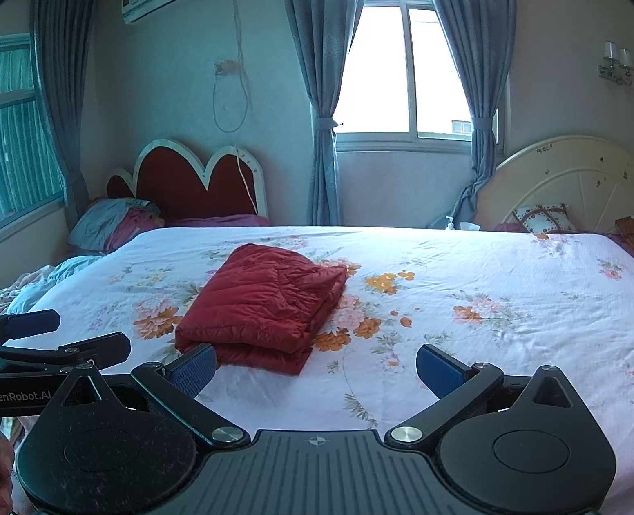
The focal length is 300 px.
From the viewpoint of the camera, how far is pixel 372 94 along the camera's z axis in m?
1.61

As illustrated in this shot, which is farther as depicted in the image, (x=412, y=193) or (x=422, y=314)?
(x=412, y=193)

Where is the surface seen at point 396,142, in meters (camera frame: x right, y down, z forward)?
(0.473, -0.699, 1.698)

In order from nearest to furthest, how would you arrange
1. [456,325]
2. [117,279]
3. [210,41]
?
1. [456,325]
2. [117,279]
3. [210,41]

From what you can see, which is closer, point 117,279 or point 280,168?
point 117,279

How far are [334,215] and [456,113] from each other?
3.240 feet

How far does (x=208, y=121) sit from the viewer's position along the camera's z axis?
5.739ft

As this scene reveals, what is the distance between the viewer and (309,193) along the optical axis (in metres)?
1.73

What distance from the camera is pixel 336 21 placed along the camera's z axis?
130.8 centimetres

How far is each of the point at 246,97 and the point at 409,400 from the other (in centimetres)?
184.5

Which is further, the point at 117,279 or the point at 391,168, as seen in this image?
the point at 391,168

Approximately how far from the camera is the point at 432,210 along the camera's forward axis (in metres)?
1.79

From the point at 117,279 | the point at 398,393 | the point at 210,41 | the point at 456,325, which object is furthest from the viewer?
the point at 210,41

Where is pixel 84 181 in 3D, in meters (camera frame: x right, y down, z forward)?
(-1.799, -0.619, 1.799)

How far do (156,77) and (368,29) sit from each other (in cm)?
145.6

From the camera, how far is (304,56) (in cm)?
140.6

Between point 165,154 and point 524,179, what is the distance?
92.51 inches

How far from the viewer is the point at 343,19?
1.31m

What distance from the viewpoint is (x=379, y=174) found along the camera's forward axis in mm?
1777

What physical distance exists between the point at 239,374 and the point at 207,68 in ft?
6.32

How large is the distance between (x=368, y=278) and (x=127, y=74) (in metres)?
2.36

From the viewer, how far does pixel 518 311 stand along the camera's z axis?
1.580 ft

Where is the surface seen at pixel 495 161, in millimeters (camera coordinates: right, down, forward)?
(1086, -601, 1559)
